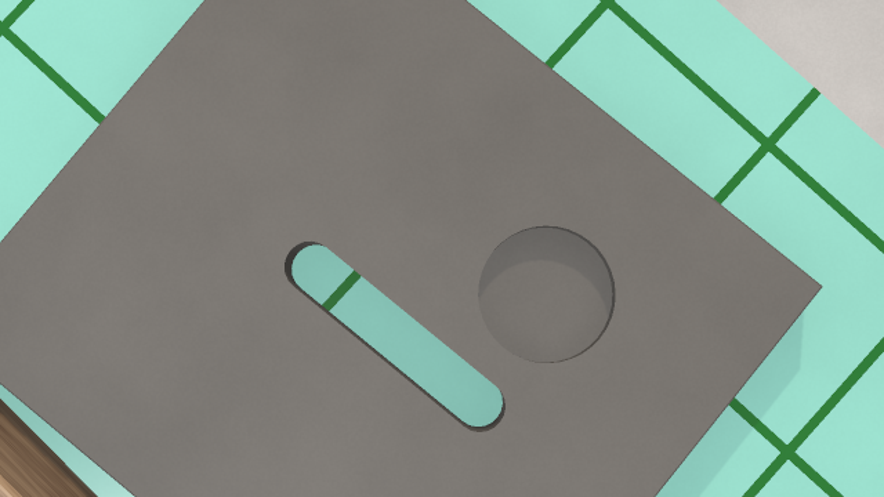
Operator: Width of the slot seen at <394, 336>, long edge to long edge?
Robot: 1.3cm
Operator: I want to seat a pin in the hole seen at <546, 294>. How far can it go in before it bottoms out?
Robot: 0.6cm
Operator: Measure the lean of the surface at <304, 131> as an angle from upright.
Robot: 90 degrees
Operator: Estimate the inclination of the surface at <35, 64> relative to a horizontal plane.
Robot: 0 degrees
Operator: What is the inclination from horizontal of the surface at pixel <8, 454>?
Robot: 90 degrees
